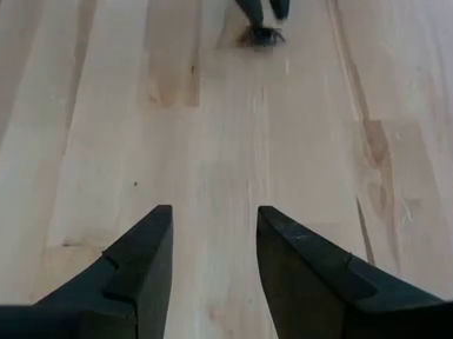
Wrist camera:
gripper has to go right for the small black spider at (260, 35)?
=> yes
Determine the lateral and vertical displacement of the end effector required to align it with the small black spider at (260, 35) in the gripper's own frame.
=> right 1.7 in, then up 1.8 in
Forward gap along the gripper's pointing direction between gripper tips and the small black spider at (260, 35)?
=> approx. 7.6 in
